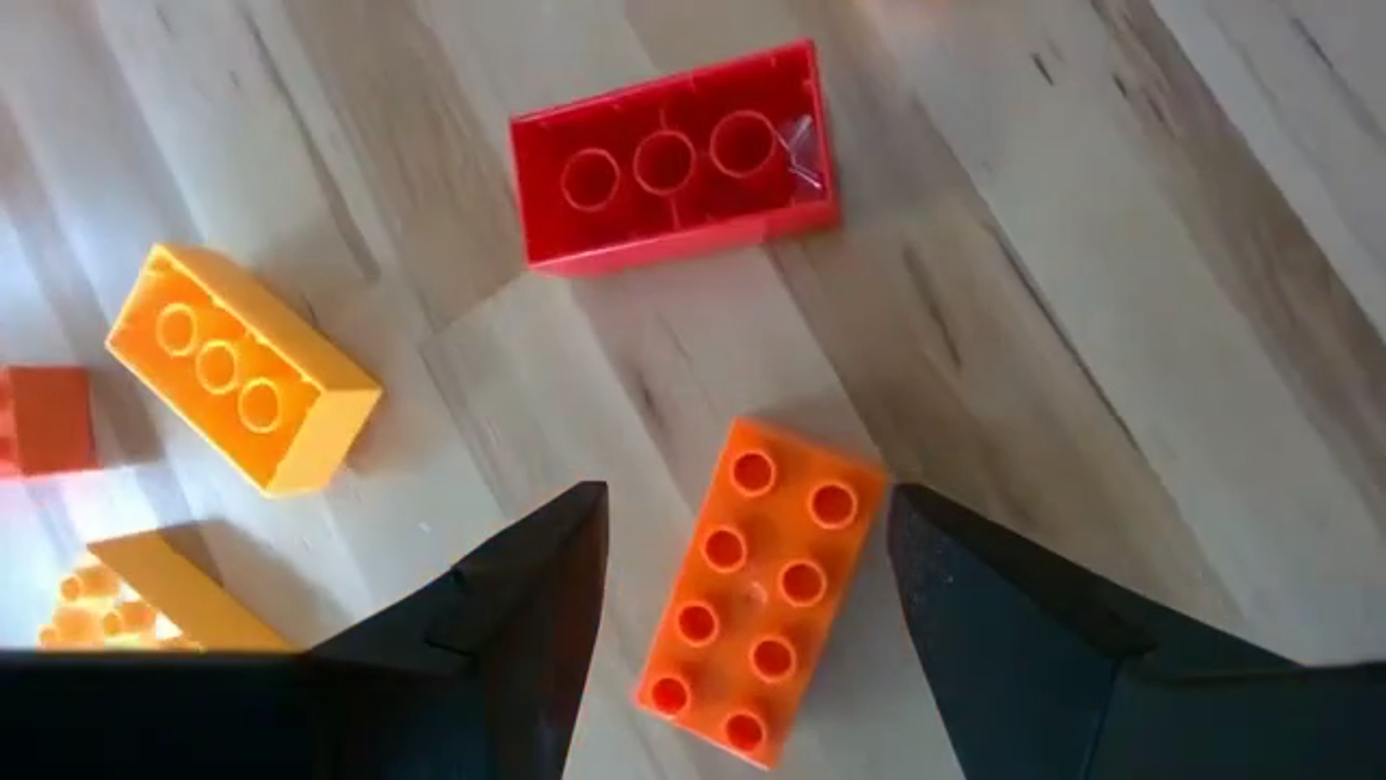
Question: What width must the gripper clear to close on the yellow block at [239, 362]?
Answer: 37 millimeters

Question: longest dimension the yellow block at [239, 362]
Answer: 68 millimeters

Question: Depth to the yellow block at [239, 362], please.
Answer: 168 millimeters

Question: the depth at the red block at [674, 159]?
Answer: 138 millimeters

Question: Where along the depth axis is the orange eight-stud block at [756, 586], counting from the camera?
Answer: 135 millimeters

